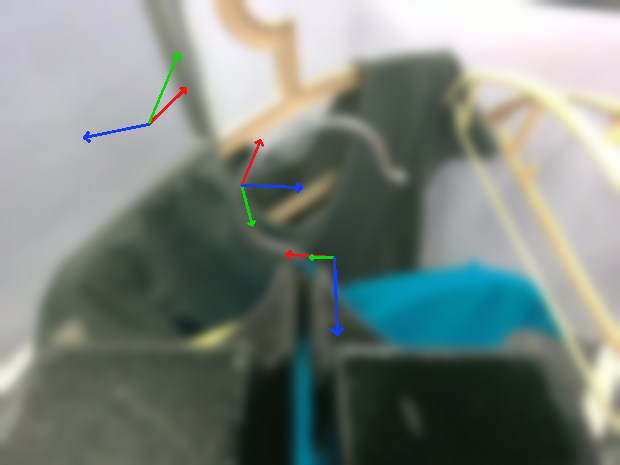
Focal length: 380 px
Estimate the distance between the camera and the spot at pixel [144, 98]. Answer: about 68.0 centimeters
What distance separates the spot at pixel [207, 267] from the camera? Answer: about 30.2 centimeters
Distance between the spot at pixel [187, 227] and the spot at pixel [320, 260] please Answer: about 17.5 centimeters
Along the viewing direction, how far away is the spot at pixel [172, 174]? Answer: about 24.4 centimeters
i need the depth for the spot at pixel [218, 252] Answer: about 30.1 centimeters
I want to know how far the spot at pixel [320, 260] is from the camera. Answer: about 41.0 centimeters
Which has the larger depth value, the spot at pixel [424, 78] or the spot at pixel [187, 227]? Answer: the spot at pixel [424, 78]
